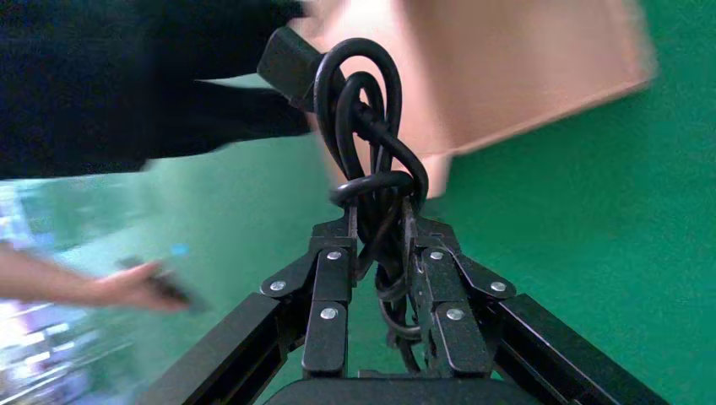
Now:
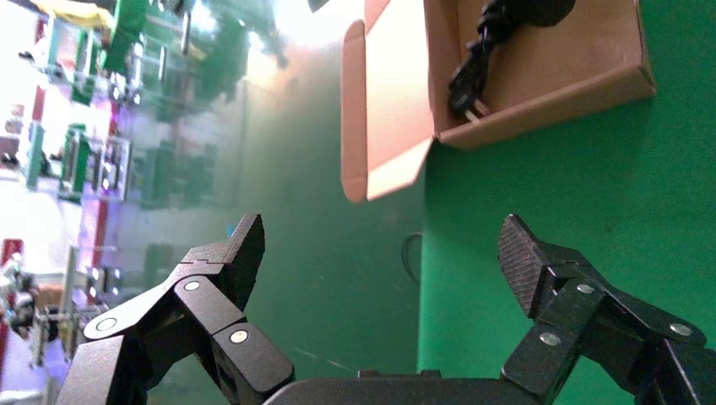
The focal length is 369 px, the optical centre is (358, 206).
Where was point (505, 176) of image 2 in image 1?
[508, 180]
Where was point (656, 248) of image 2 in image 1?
[656, 223]
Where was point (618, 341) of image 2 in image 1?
on the gripper
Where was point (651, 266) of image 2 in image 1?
[654, 237]
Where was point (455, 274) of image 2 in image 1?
hidden
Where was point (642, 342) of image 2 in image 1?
on the gripper
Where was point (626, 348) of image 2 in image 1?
on the gripper
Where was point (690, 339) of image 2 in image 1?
on the gripper
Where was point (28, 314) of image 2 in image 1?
out of view
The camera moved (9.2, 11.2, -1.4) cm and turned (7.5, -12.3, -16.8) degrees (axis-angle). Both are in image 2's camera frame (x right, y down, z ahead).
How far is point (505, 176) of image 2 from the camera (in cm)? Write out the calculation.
Match in image 1: (508, 180)
Lens distortion: small
Without the rotation = (508, 180) rotated by (-7.5, 12.3, 16.8) degrees = (605, 291)
Shift in y = 291 - 176 = 115 px
Pixels from centre = 291 - 206 = 85 px
Depth = (focal length · move down - pixels from centre · move ahead) / shift = (369 · 11.2 - 85 · (-1.4)) / 115 = (4132.8 - (-119)) / 115 = 4251.8 / 115 = 37.0 cm
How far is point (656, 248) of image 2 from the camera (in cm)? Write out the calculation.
Match in image 1: (656, 223)
Lens distortion: small
Without the rotation = (656, 223) rotated by (-7.5, 12.3, 16.8) degrees = (799, 406)
Shift in y = 406 - 248 = 158 px
Pixels from centre = 406 - 206 = 200 px
Depth = (focal length · move down - pixels from centre · move ahead) / shift = (369 · 11.2 - 200 · (-1.4)) / 158 = (4132.8 - (-280)) / 158 = 4412.8 / 158 = 27.9 cm
